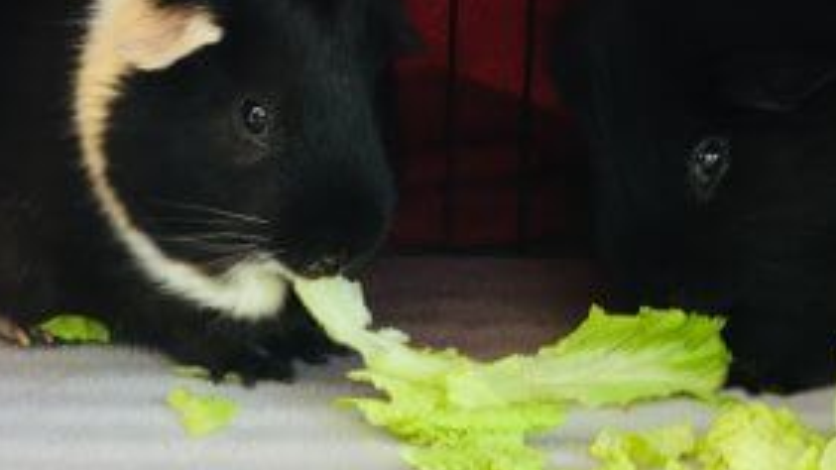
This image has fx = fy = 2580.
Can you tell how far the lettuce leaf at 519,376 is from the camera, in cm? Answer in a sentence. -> The range from the camera to the lettuce leaf at 519,376 is 71.8 cm.
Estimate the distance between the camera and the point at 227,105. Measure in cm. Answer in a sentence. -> The camera sees the point at 227,105 at a depth of 69.4 cm.
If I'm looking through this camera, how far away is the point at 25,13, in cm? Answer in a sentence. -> The point at 25,13 has a depth from the camera of 72.5 cm.
